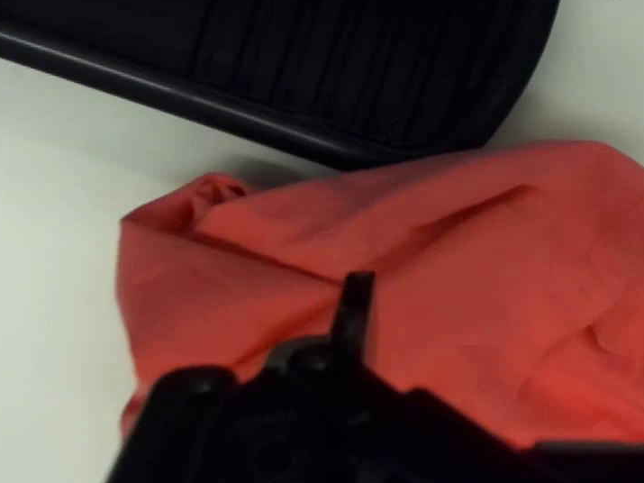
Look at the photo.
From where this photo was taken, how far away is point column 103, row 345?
Approximately 30.6 cm
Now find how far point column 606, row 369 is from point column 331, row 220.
Approximately 13.4 cm
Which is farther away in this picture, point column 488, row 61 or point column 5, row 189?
Point column 5, row 189
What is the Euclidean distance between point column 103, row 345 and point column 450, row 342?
Approximately 15.2 cm
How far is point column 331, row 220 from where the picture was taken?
Approximately 24.4 cm
